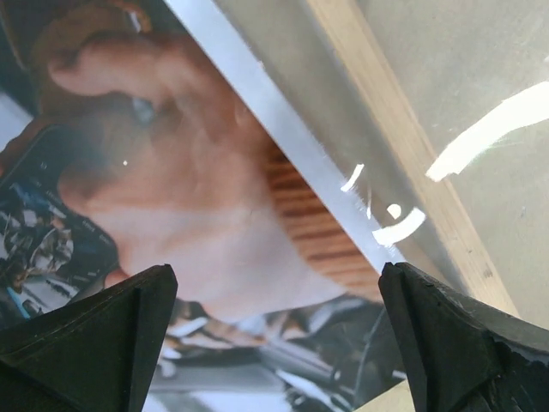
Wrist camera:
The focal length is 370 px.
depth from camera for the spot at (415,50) 16.2 cm
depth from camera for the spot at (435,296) 10.3 cm
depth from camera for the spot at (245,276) 19.8 cm
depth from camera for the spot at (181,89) 17.0 cm
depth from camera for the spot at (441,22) 15.8 cm
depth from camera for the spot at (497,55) 16.1 cm
